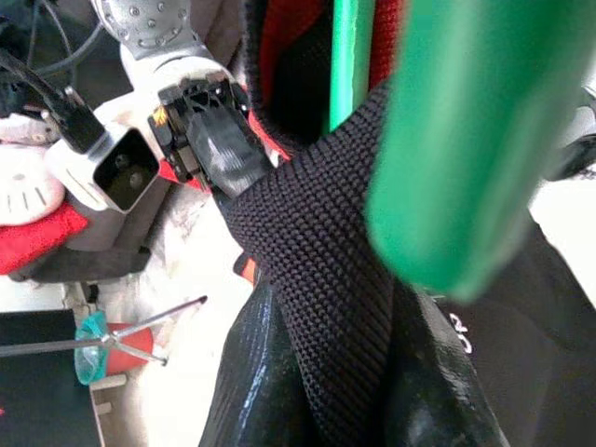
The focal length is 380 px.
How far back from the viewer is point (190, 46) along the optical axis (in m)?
0.258

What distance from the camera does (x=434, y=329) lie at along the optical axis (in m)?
0.063

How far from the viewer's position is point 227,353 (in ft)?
0.216

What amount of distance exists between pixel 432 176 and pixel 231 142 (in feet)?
0.479

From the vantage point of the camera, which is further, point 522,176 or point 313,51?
point 313,51

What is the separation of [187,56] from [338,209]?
0.232 metres

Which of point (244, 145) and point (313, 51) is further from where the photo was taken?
point (244, 145)

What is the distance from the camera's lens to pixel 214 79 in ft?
0.745

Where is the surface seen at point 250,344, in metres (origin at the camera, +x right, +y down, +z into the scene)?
(-0.008, 0.020, 0.062)

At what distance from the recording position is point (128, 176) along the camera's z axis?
229mm

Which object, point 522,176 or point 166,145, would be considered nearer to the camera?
point 522,176

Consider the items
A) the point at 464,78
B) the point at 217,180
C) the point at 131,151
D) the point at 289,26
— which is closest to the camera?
the point at 464,78

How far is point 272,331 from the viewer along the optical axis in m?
0.061

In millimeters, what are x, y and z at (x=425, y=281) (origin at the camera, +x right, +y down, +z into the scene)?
(20, 9, 60)

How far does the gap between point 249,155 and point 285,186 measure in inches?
5.11

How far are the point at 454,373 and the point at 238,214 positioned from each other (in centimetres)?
4.2

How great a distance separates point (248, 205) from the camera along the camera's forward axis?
59mm

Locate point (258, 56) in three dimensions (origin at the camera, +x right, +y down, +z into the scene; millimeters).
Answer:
(-8, -31, 70)

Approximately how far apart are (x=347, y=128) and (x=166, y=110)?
183 millimetres

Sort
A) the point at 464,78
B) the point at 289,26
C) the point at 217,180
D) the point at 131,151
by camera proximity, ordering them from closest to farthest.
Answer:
the point at 464,78 → the point at 289,26 → the point at 217,180 → the point at 131,151

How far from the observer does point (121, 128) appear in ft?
0.712

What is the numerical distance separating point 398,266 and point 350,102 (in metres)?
0.030

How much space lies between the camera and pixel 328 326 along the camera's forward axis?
0.056 meters
